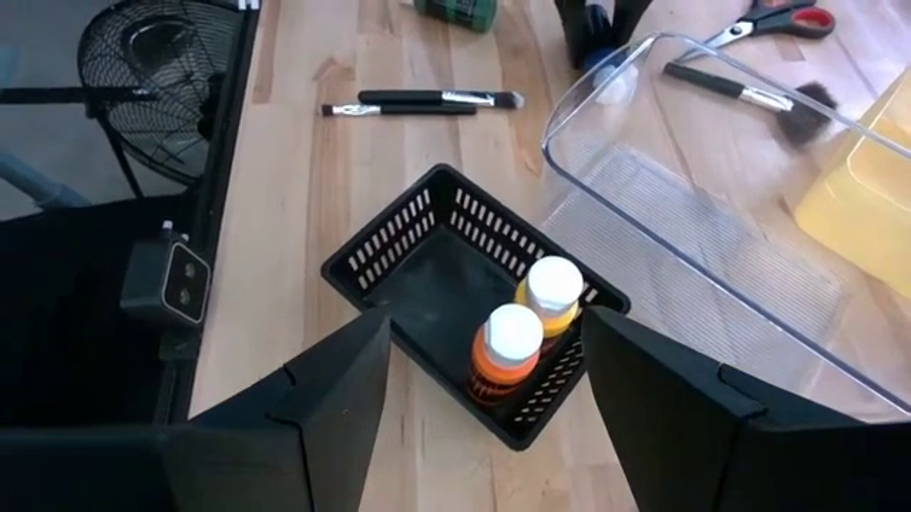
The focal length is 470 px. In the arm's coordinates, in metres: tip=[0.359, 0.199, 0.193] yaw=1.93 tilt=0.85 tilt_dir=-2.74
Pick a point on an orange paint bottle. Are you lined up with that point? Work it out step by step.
Orange paint bottle: pixel (510, 333)
Going straight down, the gripper lands at: (486, 425)
Offset right in the image ≈ 0.010 m
Offset up in the image ≈ 0.033 m
Image right, in the arm's axes = (cos(yaw), sin(yaw)) = (cos(1.93), sin(1.93)) = (-0.352, 0.936)
Image up, in the arm's axes = (-sin(yaw), cos(yaw)) = (-0.936, -0.352)
Move = offset right * image right + offset up * image up = 0.010 * (-0.352, 0.936) + 0.033 * (-0.936, -0.352) = (-0.034, -0.002) m
Target = tip + move = (0.359, 0.199) + (-0.034, -0.002) = (0.325, 0.197) m
Distance to move = sqrt((-0.034)^2 + (-0.002)^2) = 0.034 m
Lined up (within 0.02 m)? 0.034 >= 0.02, so no
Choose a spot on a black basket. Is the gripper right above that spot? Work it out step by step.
Black basket: pixel (434, 263)
Going straight down, the gripper lands at: (486, 425)
Offset right in the image ≈ -0.034 m
Offset up in the image ≈ 0.117 m
Image right, in the arm's axes = (cos(yaw), sin(yaw)) = (cos(1.93), sin(1.93)) = (-0.352, 0.936)
Image up, in the arm's axes = (-sin(yaw), cos(yaw)) = (-0.936, -0.352)
Move = offset right * image right + offset up * image up = -0.034 * (-0.352, 0.936) + 0.117 * (-0.936, -0.352) = (-0.098, -0.073) m
Target = tip + move = (0.359, 0.199) + (-0.098, -0.073) = (0.261, 0.126) m
Distance to move = sqrt((-0.098)^2 + (-0.073)^2) = 0.122 m
Lined up (within 0.02 m)? 0.122 >= 0.02, so no
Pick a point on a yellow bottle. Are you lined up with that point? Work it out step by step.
Yellow bottle: pixel (548, 290)
Going straight down, the gripper lands at: (486, 425)
Offset right in the image ≈ 0.029 m
Offset up in the image ≈ 0.055 m
Image right, in the arm's axes = (cos(yaw), sin(yaw)) = (cos(1.93), sin(1.93)) = (-0.352, 0.936)
Image up, in the arm's axes = (-sin(yaw), cos(yaw)) = (-0.936, -0.352)
Move = offset right * image right + offset up * image up = 0.029 * (-0.352, 0.936) + 0.055 * (-0.936, -0.352) = (-0.062, 0.008) m
Target = tip + move = (0.359, 0.199) + (-0.062, 0.008) = (0.297, 0.207) m
Distance to move = sqrt((-0.062)^2 + 0.008^2) = 0.063 m
Lined up (within 0.02 m)? 0.063 >= 0.02, so no
